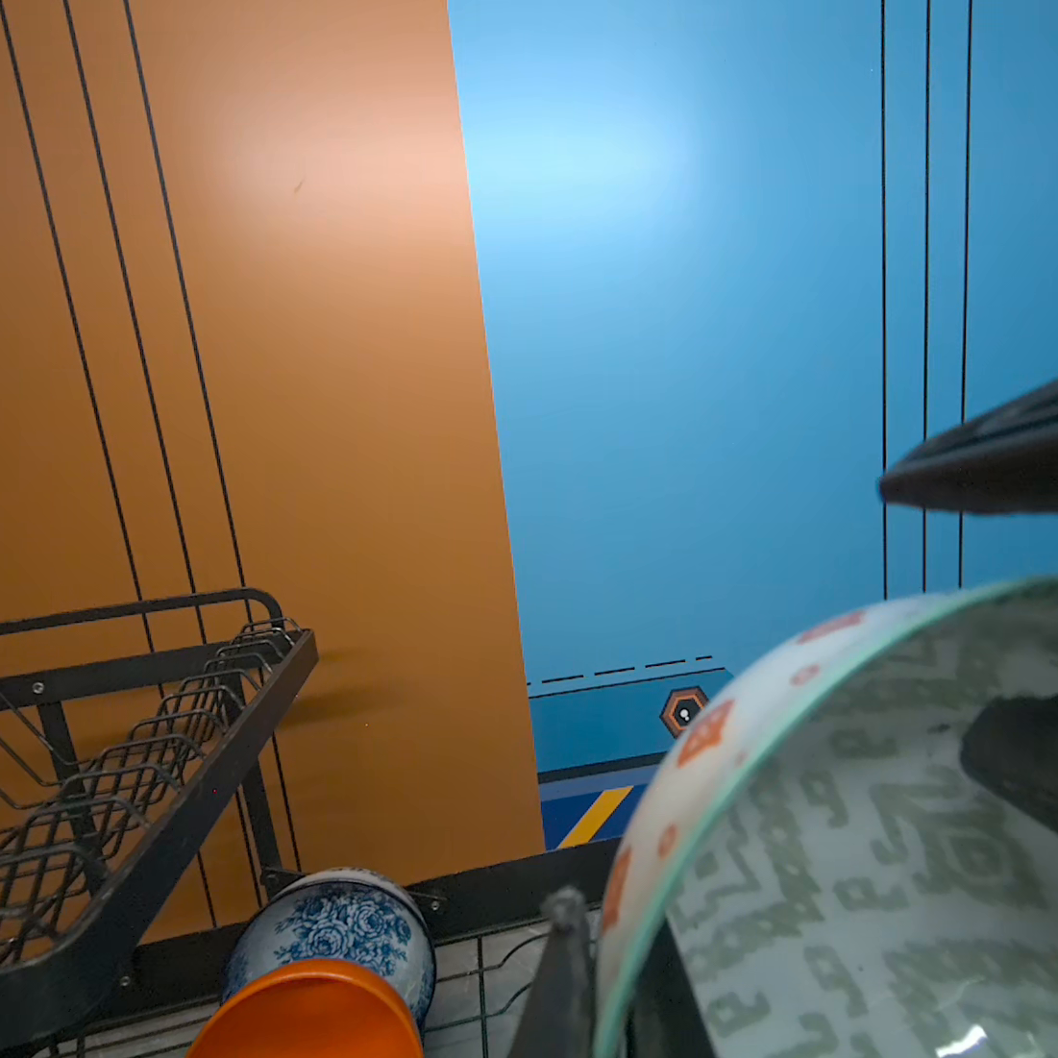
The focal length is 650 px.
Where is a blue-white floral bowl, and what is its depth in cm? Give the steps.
Location: (342, 915)
Opposite edges: (247, 928), (434, 956)
Apparent span = sqrt((434 - 247)**2 + (956 - 928)**2) = 189 px
Physical span ~ 10.4 cm
Depth = focal length * physical span / apparent span = 650 * 10.4 / 189 = 35.8 cm
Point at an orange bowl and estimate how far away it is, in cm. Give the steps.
Location: (317, 1022)
Opposite edges: (193, 1043), (423, 1057)
Apparent span = sqrt((423 - 193)**2 + (1057 - 1043)**2) = 230 px
Physical span ~ 10.5 cm
Depth = focal length * physical span / apparent span = 650 * 10.5 / 230 = 29.7 cm
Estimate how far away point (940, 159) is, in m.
0.511
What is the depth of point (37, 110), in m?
0.417
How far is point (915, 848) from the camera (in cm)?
12.9
